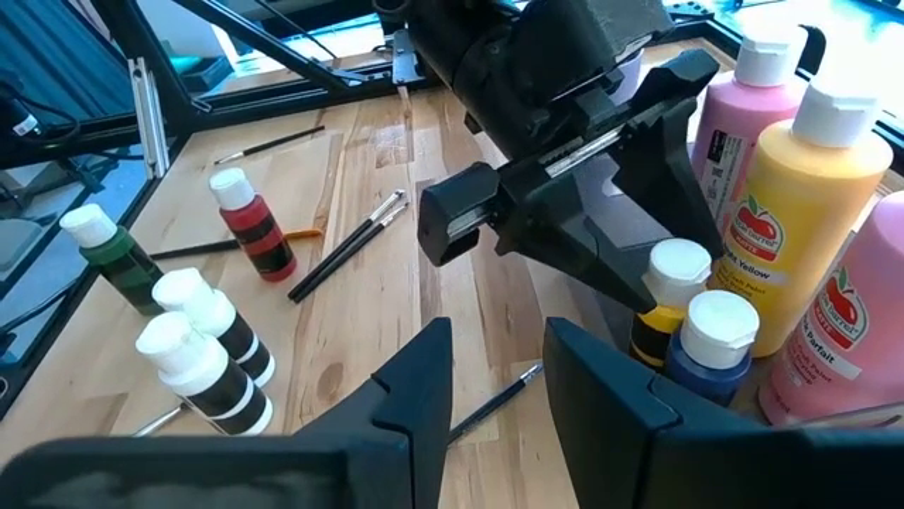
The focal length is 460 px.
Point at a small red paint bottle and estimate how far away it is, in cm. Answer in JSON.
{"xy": [246, 212], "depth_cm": 34.4}
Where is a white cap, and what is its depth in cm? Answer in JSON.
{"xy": [721, 327], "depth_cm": 18.0}
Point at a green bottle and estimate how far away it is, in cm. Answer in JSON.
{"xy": [110, 249], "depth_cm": 33.8}
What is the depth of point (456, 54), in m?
0.225
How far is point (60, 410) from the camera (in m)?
0.326
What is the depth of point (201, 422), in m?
0.303
